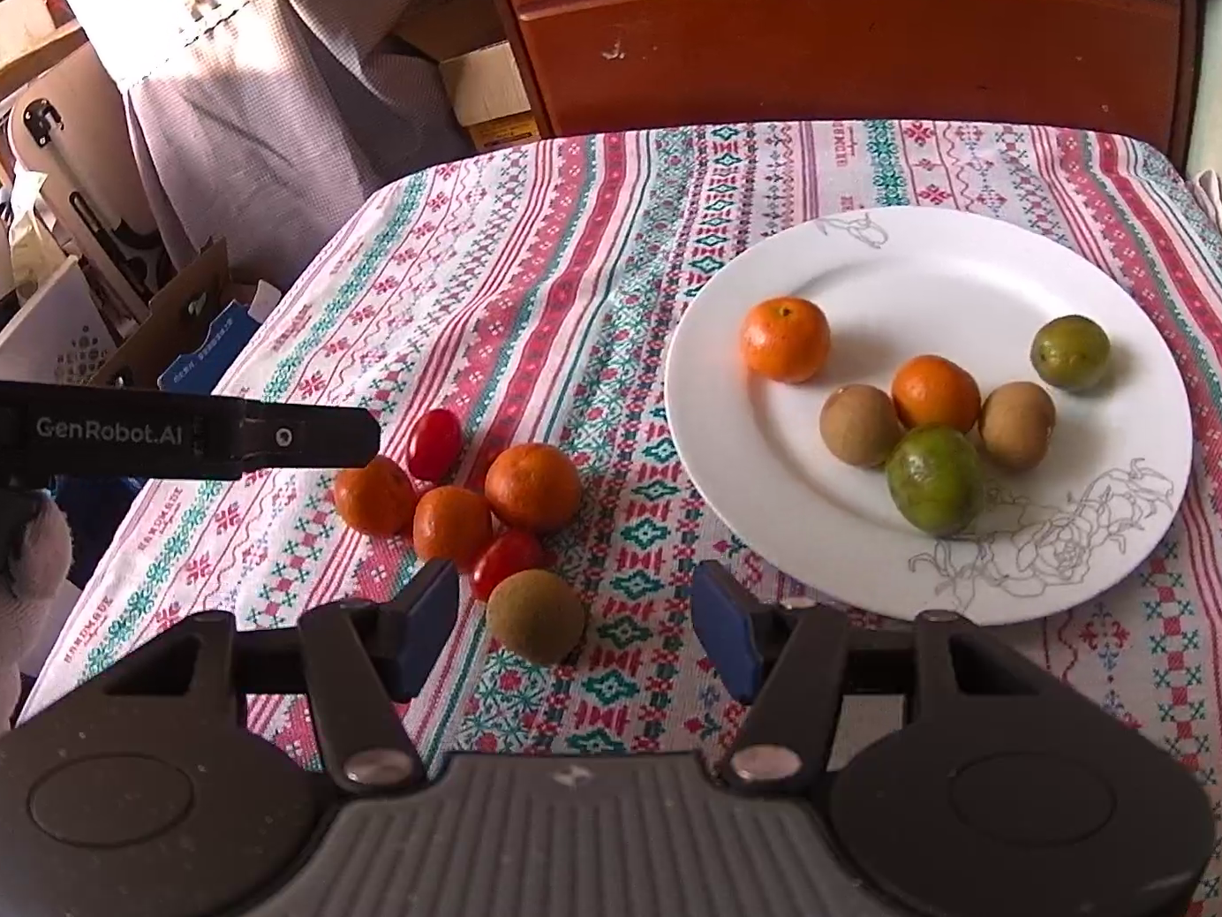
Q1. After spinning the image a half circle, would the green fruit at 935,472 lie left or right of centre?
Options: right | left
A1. left

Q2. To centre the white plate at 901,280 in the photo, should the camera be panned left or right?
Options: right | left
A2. right

